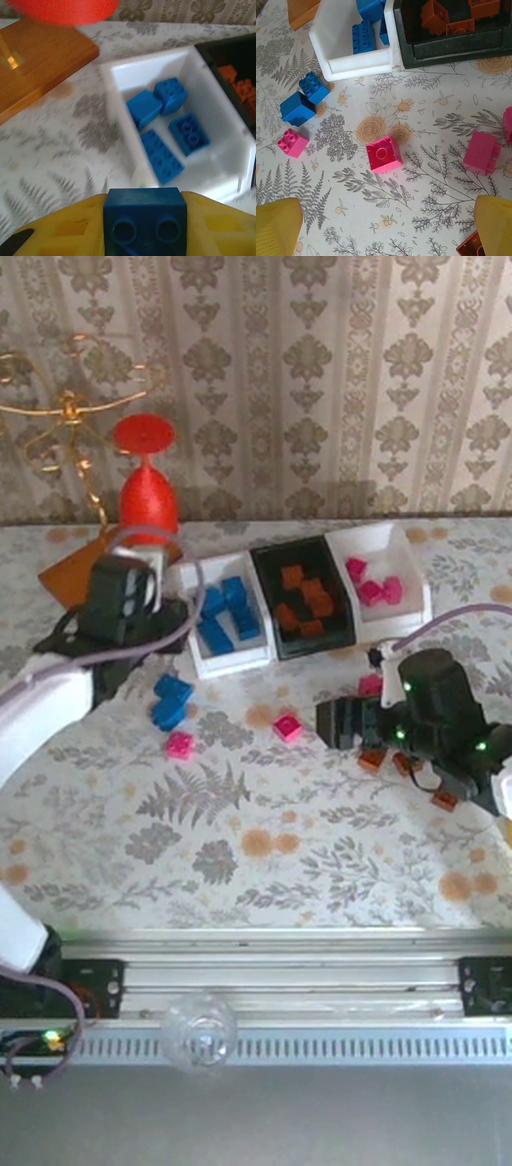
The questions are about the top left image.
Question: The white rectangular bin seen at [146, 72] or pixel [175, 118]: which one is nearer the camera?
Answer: The white rectangular bin seen at [146, 72].

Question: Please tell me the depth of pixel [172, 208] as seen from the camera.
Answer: Approximately 2.9in.

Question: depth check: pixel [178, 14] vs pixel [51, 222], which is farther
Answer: Pixel [178, 14].

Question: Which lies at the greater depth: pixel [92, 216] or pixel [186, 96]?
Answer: Pixel [186, 96].

